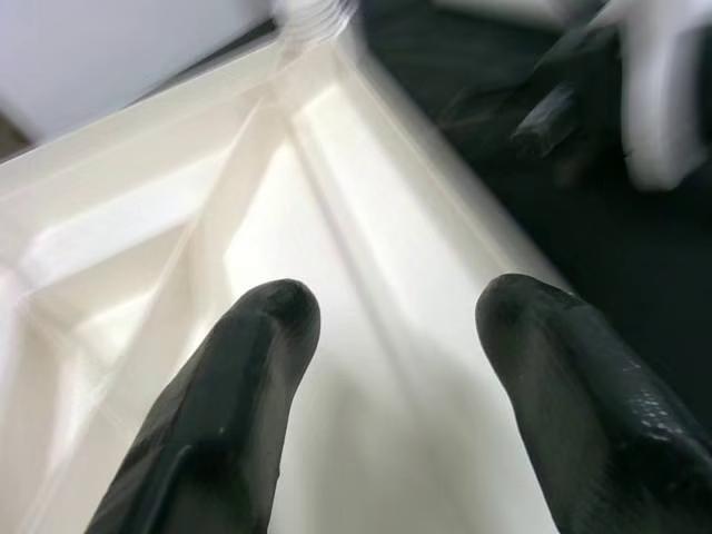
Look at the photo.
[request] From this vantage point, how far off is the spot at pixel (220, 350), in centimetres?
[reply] That's 6.7cm.
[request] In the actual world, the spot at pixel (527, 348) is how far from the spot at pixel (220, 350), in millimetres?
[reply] The distance is about 50mm.
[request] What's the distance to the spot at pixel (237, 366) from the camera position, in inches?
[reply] The depth is 2.5in.
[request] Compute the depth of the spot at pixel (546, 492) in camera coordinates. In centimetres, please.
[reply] Somewhere near 7.1cm.
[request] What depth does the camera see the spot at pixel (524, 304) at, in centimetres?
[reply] I'd say 7.9cm.
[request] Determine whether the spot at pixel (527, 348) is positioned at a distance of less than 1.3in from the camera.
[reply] No
